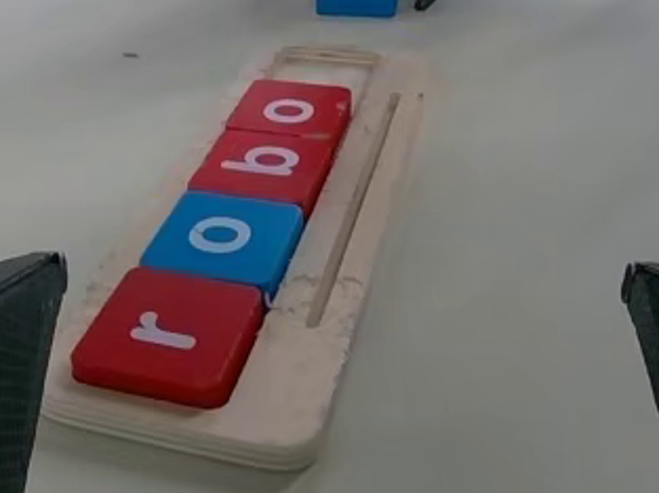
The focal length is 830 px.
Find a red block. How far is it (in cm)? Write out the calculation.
Pixel: (173, 336)
Endpoints: (94, 319), (247, 352)
Span in the image = √((247 − 94)² + (352 − 319)²) = 157 px
Physical span ≈ 3.6 cm
Distance from the camera = focal length × physical span / span in the image = 830 × 3.6 / 157 = 19.0 cm
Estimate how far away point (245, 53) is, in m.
0.323
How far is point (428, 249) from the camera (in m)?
0.227
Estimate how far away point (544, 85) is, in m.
0.297
